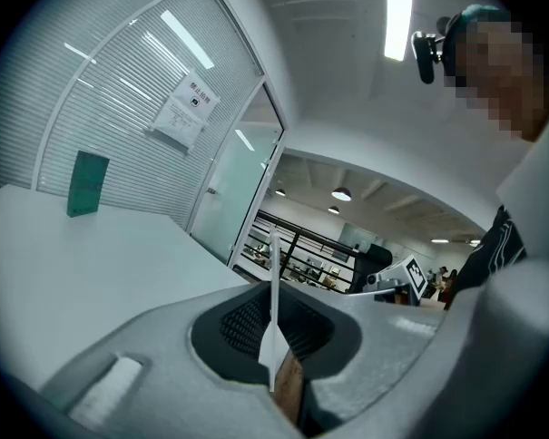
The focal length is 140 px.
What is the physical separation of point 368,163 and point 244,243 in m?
2.252

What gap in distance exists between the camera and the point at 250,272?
2.117 meters

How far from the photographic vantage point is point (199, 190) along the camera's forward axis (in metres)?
1.072

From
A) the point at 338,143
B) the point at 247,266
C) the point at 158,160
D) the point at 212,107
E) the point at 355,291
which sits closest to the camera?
the point at 158,160

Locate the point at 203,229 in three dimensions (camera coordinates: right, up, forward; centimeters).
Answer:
(-120.1, -16.8, 218.0)

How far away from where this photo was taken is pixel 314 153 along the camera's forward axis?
192.8 centimetres

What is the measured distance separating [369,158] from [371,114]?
901 mm

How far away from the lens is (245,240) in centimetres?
215.8

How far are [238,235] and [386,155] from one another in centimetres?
253.5

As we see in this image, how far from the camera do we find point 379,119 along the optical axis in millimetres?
1609

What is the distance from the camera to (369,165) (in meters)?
1.652

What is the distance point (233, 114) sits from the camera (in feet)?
3.339

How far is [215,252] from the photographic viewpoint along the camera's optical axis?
2.106m

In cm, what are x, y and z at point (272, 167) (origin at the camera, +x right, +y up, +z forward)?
(-2.9, 80.3, 201.6)

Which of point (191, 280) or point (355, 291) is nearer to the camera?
point (191, 280)

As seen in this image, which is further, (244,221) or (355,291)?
(244,221)

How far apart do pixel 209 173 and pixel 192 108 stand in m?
0.530

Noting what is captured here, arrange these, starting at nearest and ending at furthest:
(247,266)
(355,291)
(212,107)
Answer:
(212,107) → (355,291) → (247,266)

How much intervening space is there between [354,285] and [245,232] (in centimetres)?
161.8

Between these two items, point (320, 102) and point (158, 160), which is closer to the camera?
point (158, 160)

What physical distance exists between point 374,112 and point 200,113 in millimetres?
2619

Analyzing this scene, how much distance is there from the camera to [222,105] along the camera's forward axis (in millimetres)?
881

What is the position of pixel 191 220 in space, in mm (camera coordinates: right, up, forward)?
(-731, -16, 1095)
